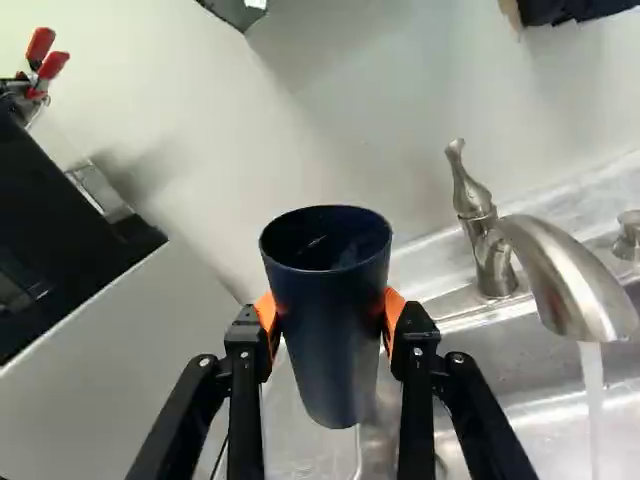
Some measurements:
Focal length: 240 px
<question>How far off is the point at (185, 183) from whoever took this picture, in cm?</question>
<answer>~46.2 centimetres.</answer>
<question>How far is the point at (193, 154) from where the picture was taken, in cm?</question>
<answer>~43.4 centimetres.</answer>
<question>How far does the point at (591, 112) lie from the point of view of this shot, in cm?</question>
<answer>~34.5 centimetres.</answer>
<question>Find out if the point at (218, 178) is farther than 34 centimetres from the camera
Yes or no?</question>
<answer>Yes.</answer>
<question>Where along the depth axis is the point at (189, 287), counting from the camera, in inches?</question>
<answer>~17.0 inches.</answer>
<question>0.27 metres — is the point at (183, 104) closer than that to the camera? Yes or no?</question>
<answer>No.</answer>
